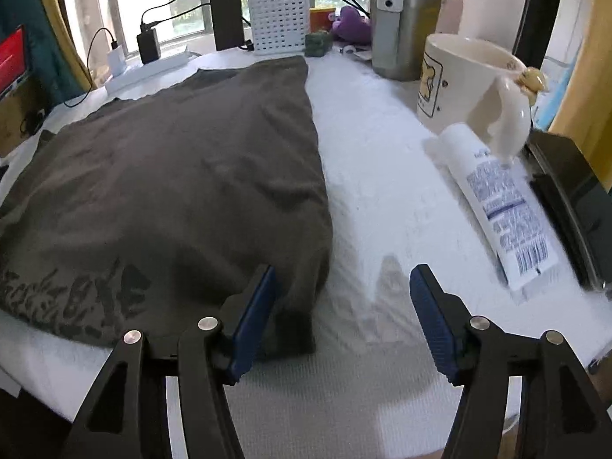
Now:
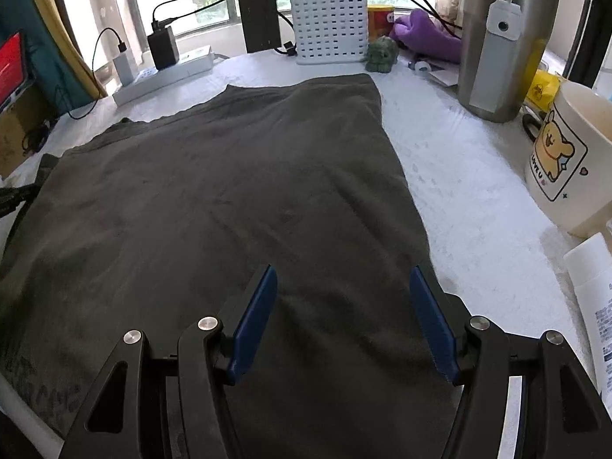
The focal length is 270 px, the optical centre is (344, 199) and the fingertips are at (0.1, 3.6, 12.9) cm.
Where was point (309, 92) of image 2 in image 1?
[255, 68]
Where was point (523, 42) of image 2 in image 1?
[413, 13]
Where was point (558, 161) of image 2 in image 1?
[428, 84]
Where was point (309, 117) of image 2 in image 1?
[252, 85]
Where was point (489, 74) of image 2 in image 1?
[384, 41]
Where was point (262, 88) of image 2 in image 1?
[223, 70]
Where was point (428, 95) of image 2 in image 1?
[349, 67]
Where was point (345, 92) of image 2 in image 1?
[281, 66]
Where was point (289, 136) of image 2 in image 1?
[236, 98]
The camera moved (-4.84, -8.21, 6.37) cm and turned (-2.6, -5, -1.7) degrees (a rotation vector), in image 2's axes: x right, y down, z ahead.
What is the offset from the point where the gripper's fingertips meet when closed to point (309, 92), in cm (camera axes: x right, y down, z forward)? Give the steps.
Same point in image 1: (255, 68)
Lens distortion: too large to triangulate
Depth by eye ≈ 23.8 cm
Right of the camera ≈ -3.3 cm
Down from the camera ≈ -10.1 cm
Offset = (right, down, depth) - fingertips = (-3.3, -10.1, 23.8) - (0.1, 3.6, 12.9) = (-3.4, -13.7, 10.9) cm
Between the fingers? no
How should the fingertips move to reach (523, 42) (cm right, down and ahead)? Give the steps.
Same point in image 1: (413, 13)
Lens distortion: too large to triangulate
Depth by eye ≈ 15.1 cm
Right of the camera ≈ 14.1 cm
Down from the camera ≈ -12.5 cm
Offset = (right, down, depth) - fingertips = (14.1, -12.5, 15.1) - (0.1, 3.6, 12.9) = (14.0, -16.1, 2.2) cm
Between the fingers? no
